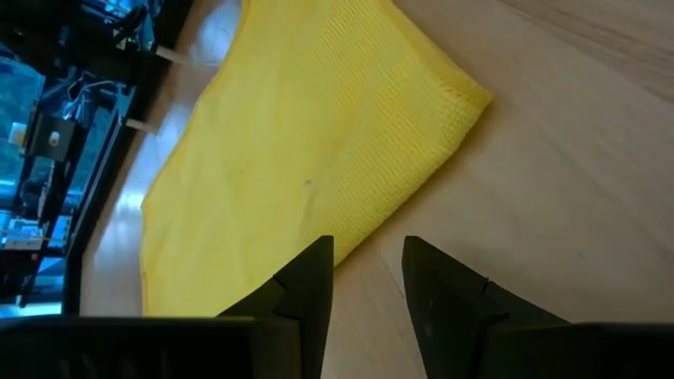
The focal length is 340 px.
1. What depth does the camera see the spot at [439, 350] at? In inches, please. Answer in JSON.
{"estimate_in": 3.1}
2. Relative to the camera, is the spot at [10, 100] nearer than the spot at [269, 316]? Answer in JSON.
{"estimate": false}
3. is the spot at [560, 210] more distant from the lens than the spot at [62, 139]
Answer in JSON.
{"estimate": false}
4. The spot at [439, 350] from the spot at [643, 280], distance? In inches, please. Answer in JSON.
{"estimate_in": 2.1}
